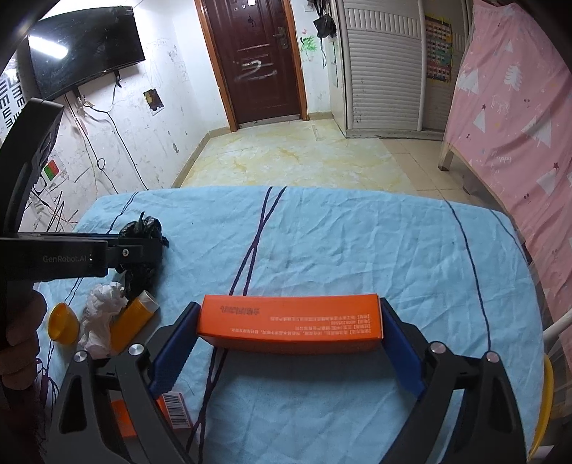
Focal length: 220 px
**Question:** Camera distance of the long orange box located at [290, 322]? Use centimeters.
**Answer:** approx. 9.5 centimetres

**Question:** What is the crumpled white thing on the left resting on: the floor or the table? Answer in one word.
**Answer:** Table

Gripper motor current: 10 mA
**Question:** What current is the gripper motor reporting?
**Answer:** The gripper motor is reporting a current of 10 mA.

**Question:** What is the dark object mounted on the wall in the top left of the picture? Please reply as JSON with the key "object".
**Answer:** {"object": "wall-mounted screen"}

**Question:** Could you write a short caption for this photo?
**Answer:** A robot gripper reaches over a cloth-covered table toward an orange object, with a doorway in the background.

